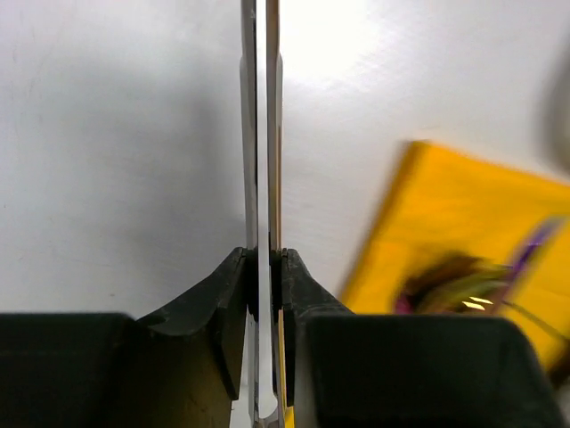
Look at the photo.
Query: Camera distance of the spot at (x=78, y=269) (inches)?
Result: Looks like 7.0 in.
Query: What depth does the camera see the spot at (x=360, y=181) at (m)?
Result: About 0.181 m.
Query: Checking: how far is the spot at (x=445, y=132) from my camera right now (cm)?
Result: Around 17.7 cm.
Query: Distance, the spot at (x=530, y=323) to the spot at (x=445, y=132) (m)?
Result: It comes to 0.152 m.
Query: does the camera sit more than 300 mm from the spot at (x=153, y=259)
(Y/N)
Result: N
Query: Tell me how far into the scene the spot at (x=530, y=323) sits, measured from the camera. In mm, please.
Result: About 232 mm from the camera.
